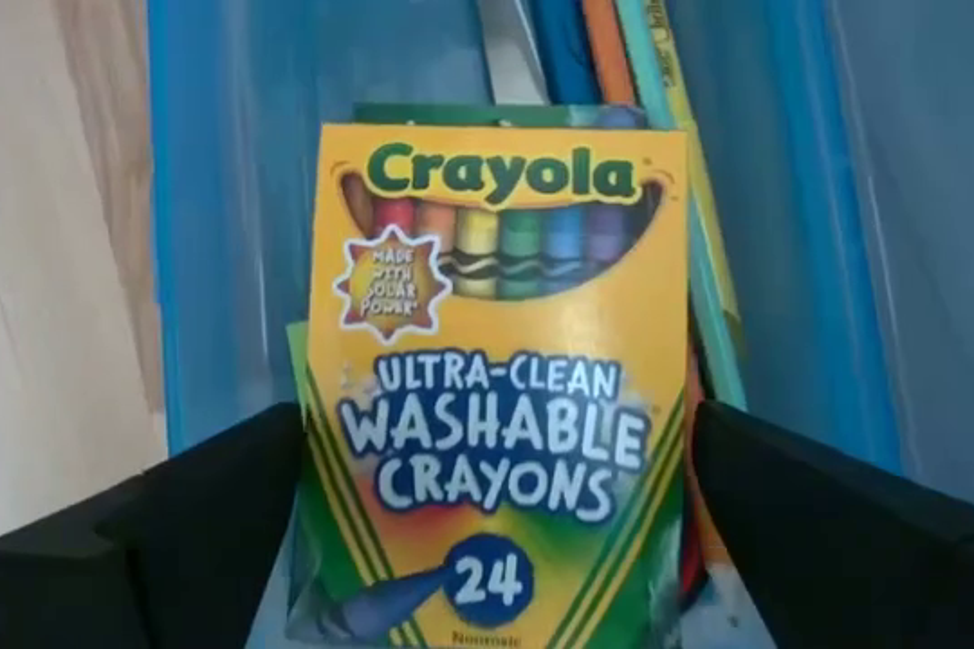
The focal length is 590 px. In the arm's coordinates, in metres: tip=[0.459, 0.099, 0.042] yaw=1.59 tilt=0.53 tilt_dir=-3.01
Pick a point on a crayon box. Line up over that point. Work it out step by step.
Crayon box: pixel (496, 377)
Spot straight below the gripper: (501, 426)
Gap right in the image ≈ -0.001 m
Gap up in the image ≈ 0.009 m
Image right, in the arm's axes = (cos(yaw), sin(yaw)) = (cos(1.59), sin(1.59)) = (-0.019, 1.000)
Image up, in the arm's axes = (-sin(yaw), cos(yaw)) = (-1.000, -0.019)
Move = gap right · image right + gap up · image up = -0.001 · (-0.019, 1.000) + 0.009 · (-1.000, -0.019) = (-0.009, -0.001) m
Target = tip + move = (0.459, 0.099) + (-0.009, -0.001) = (0.450, 0.098) m
Distance to move = √((-0.009)² + (-0.001)²) = 0.009 m
Lined up before moving (within 0.02 m)? 0.009 < 0.02, so yes
